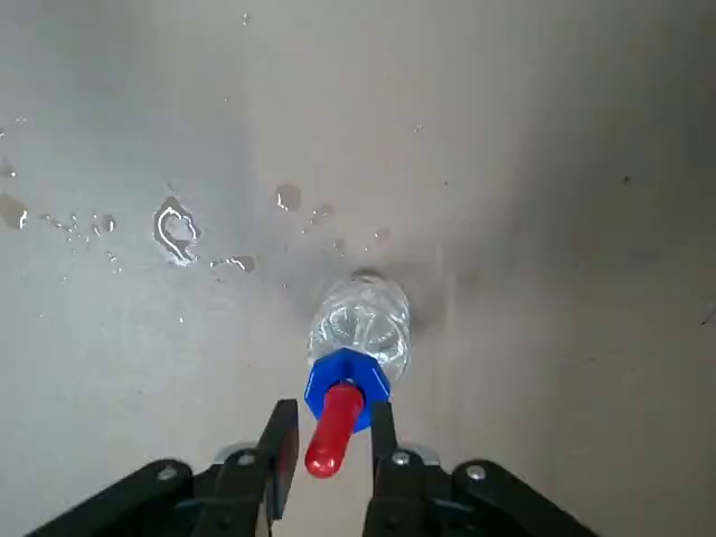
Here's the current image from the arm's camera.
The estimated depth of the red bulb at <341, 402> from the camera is 166 mm.
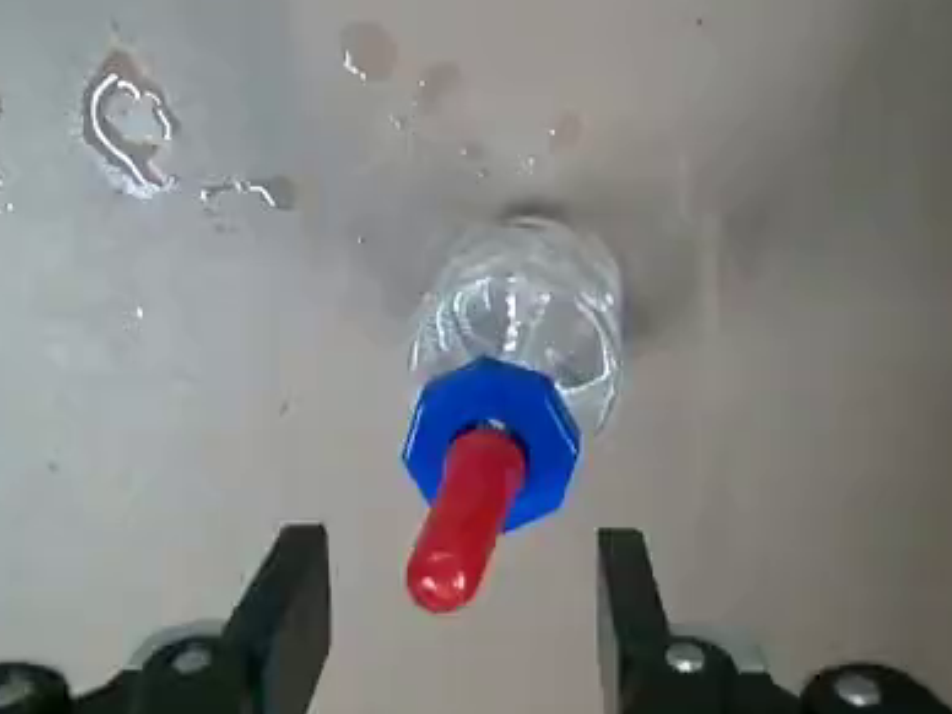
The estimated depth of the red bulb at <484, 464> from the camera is 180 mm.
